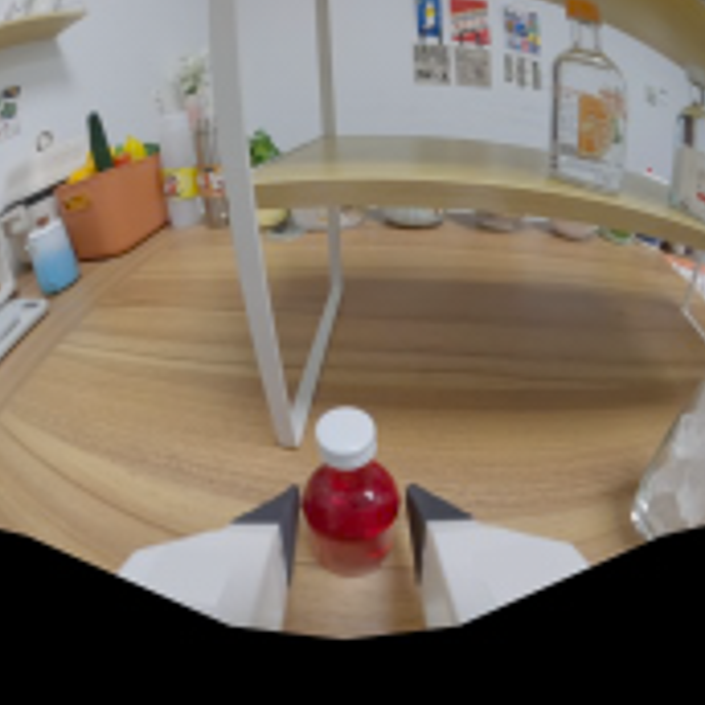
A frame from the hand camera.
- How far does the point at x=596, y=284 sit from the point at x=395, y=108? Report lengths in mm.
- It's about 1617 millimeters.
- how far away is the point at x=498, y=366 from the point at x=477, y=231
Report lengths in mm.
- approx 323 millimeters
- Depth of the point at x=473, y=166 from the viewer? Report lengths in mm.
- Somewhere near 140 millimeters.
